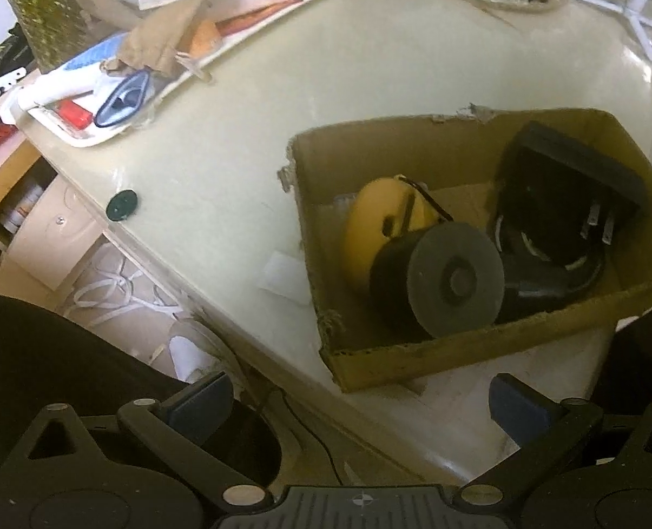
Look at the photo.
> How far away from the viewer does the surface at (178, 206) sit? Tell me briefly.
Estimated at 30.5 centimeters.
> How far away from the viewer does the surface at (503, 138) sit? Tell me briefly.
Estimated at 24.8 centimeters.
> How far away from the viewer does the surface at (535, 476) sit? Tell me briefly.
Estimated at 5.9 centimeters.
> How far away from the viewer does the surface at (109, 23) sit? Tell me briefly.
Estimated at 38.3 centimeters.
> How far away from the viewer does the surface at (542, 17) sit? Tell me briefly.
Estimated at 43.9 centimeters.
